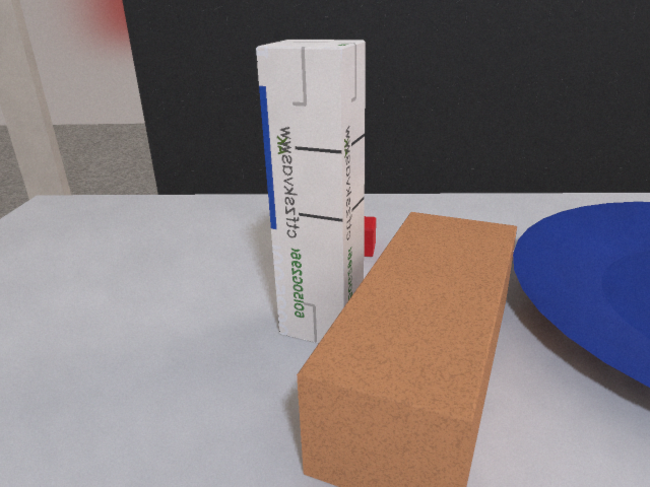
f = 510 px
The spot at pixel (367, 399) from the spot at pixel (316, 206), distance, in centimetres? 10.2
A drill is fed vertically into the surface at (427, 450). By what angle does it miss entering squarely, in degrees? 90
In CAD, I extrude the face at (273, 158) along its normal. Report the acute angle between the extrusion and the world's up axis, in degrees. 90
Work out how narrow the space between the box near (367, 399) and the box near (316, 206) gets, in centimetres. 1.4
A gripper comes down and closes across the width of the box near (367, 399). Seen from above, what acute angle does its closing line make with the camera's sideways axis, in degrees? 24
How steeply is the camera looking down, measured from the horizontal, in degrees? 27
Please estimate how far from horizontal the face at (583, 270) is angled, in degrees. 17
